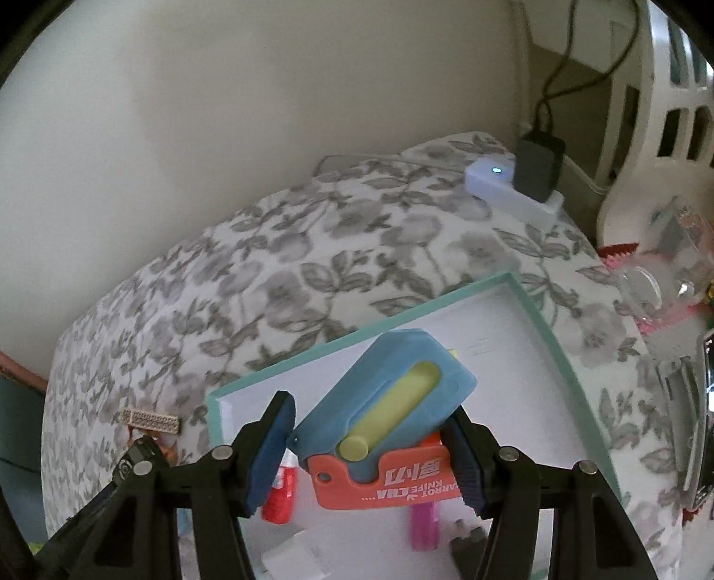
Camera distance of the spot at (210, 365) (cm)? ~28.5 centimetres.
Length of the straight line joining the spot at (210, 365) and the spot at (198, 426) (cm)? ~7.1 centimetres.
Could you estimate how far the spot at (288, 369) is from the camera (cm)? ~23.4 centimetres.
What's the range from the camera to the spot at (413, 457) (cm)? ~8.4 centimetres.
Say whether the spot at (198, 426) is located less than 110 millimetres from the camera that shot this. Nope.
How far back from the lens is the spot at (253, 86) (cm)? ~31.7 centimetres.
